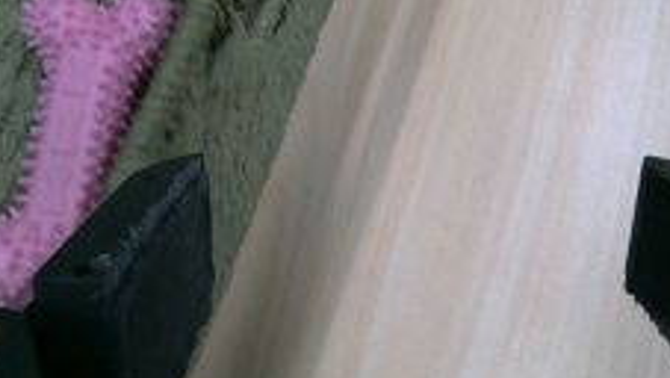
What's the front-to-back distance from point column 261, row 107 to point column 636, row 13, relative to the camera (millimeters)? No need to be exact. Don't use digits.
Sixty millimetres
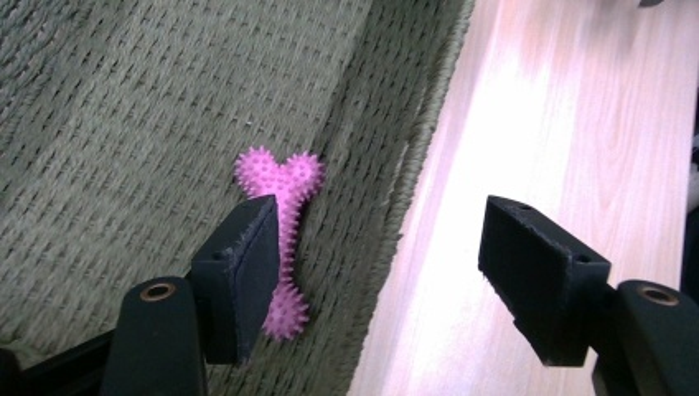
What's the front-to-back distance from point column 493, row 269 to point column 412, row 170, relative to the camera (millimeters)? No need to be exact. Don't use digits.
Forty-four millimetres
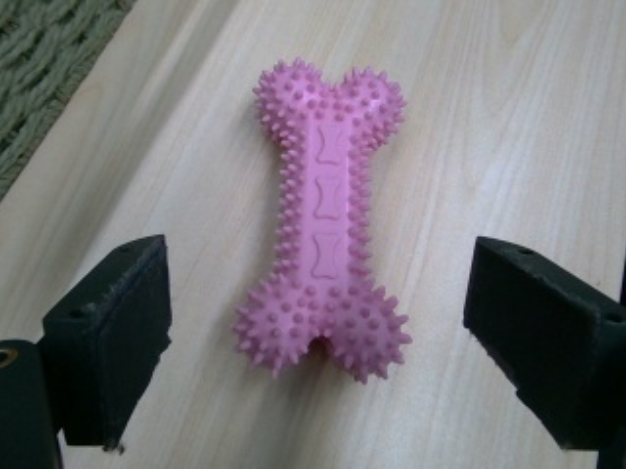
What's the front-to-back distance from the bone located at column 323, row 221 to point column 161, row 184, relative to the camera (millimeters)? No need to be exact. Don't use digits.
Twenty-five millimetres
